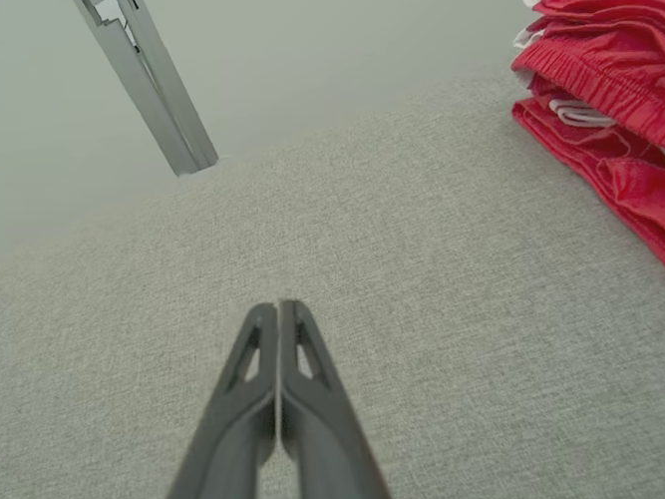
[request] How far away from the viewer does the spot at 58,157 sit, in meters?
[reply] The camera is 0.700 meters from the spot at 58,157.
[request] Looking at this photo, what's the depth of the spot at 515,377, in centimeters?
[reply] Around 20.2 centimeters.
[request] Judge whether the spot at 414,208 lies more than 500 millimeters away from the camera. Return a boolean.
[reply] False
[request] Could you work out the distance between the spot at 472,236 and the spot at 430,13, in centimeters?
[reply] ~50.7 centimeters
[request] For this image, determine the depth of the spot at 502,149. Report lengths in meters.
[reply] Around 0.317 meters.
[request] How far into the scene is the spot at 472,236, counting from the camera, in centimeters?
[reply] Roughly 26.5 centimeters from the viewpoint.
